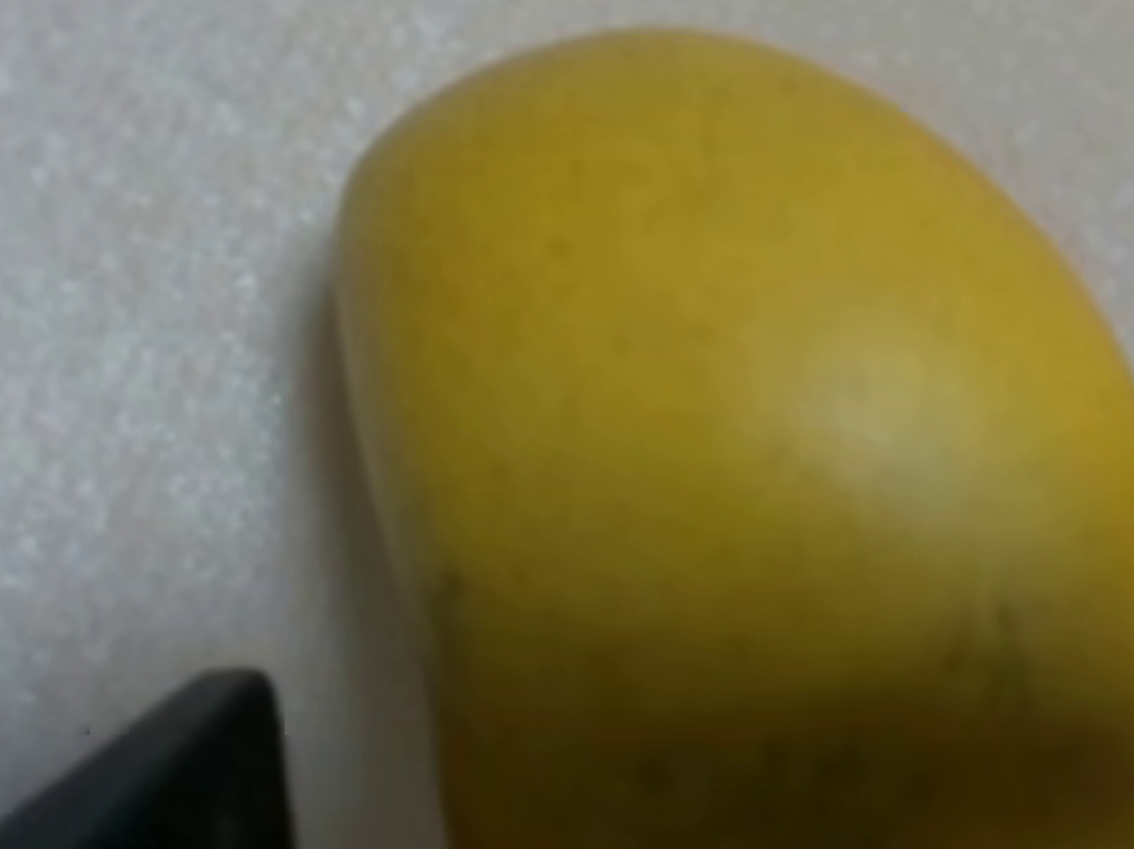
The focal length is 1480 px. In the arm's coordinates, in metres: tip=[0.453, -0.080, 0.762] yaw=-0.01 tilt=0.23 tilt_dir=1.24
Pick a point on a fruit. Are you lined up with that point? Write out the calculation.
Fruit: pixel (777, 533)
Where the gripper would land: (787, 757)
Gap right in the picture ≈ -0.005 m
Gap up in the picture ≈ 0.027 m
Picture right, in the arm's axes = (cos(yaw), sin(yaw)) = (cos(-0.01), sin(-0.01)) = (1.000, -0.010)
Picture up, in the arm's axes = (-sin(yaw), cos(yaw)) = (0.010, 1.000)
Move = gap right × picture right + gap up × picture up = -0.005 × (1.000, -0.010) + 0.027 × (0.010, 1.000) = (-0.005, 0.027) m
Target = tip + move = (0.453, -0.080) + (-0.005, 0.027) = (0.448, -0.053) m
Distance to move = √((-0.005)² + 0.027²) = 0.027 m
Lined up (within 0.02 m)? 0.027 ≥ 0.02, so no
